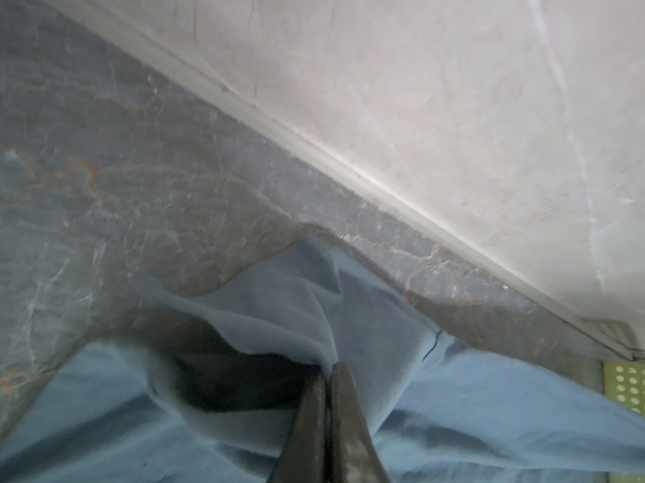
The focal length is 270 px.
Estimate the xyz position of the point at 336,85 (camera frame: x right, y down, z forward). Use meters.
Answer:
(0.010, -0.106, 0.192)

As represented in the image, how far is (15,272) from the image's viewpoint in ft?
0.44

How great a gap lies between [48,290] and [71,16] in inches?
5.94

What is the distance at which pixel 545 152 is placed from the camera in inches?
7.82

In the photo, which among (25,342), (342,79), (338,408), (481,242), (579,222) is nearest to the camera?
(338,408)

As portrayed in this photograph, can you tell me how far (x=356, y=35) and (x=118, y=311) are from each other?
0.20 metres

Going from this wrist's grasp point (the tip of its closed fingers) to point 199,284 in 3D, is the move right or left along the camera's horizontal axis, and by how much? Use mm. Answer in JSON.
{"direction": "left", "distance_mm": 79}

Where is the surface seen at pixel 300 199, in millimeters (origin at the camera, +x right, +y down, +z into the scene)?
(-17, -33, 219)

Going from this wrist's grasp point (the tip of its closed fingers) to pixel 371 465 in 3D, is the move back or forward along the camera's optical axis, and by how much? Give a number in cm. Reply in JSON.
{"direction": "back", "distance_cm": 3.6}

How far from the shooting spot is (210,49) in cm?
19.3

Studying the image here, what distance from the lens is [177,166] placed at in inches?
6.97

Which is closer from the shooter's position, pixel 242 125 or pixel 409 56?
pixel 409 56

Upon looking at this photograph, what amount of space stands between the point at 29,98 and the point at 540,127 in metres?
0.31

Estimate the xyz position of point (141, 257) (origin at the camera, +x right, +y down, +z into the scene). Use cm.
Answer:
(-10.5, 0.8, 16.0)

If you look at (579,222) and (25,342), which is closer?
(25,342)

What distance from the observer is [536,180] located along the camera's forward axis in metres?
0.23

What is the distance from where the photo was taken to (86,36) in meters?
0.16

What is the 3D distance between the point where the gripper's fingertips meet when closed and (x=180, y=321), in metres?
0.11

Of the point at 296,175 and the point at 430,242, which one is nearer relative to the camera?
the point at 296,175

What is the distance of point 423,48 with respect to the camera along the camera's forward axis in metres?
0.15

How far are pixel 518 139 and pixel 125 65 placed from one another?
0.27 metres

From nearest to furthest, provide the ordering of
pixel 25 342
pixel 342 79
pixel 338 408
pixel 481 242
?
pixel 338 408, pixel 25 342, pixel 342 79, pixel 481 242

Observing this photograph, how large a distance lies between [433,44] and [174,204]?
0.596 feet

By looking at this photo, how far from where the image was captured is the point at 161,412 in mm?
149

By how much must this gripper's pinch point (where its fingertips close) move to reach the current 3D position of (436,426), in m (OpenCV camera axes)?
(0.093, 0.097, 0.132)

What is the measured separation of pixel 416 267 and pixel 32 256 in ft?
0.91

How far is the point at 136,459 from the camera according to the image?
0.480ft
